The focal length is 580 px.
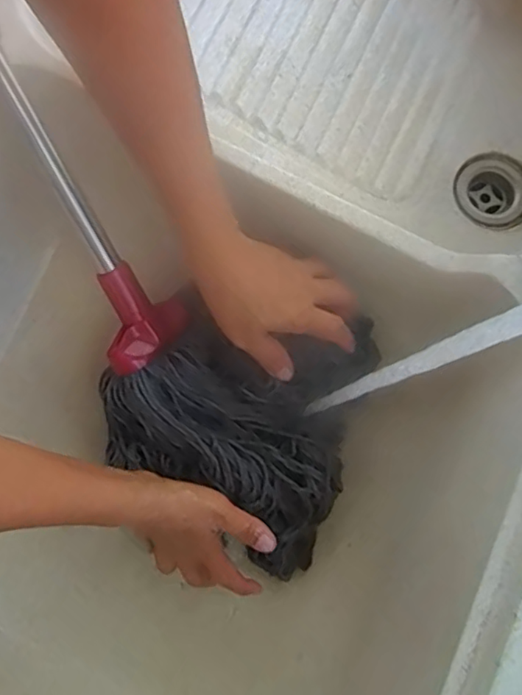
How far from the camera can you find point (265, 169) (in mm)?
430

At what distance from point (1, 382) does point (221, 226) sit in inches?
9.99

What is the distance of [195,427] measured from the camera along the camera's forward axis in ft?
1.591

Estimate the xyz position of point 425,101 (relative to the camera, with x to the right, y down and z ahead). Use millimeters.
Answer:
(141, -214, 515)

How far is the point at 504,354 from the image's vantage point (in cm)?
42.6

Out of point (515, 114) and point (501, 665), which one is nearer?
point (501, 665)

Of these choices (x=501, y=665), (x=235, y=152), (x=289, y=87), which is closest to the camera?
(x=501, y=665)

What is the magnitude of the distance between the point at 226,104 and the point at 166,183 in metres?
0.128

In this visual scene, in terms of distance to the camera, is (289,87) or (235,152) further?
(289,87)

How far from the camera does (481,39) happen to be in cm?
53.6

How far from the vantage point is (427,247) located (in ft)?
1.457

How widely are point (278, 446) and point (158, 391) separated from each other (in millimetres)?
112

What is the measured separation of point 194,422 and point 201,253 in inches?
6.17

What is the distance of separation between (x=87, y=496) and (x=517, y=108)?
0.490 meters

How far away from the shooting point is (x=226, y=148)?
0.426 meters

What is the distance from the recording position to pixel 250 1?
0.476 m

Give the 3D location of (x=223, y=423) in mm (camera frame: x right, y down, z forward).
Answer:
(-33, 65, 490)

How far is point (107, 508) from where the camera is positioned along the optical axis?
1.284 ft

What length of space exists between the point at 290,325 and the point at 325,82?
21.4 cm

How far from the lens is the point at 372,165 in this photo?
49.3cm

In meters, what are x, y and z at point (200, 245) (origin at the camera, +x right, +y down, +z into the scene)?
(-0.042, -0.069, 0.391)

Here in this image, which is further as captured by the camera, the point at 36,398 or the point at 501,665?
the point at 36,398

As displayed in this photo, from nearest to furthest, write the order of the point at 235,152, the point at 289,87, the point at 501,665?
the point at 501,665 → the point at 235,152 → the point at 289,87
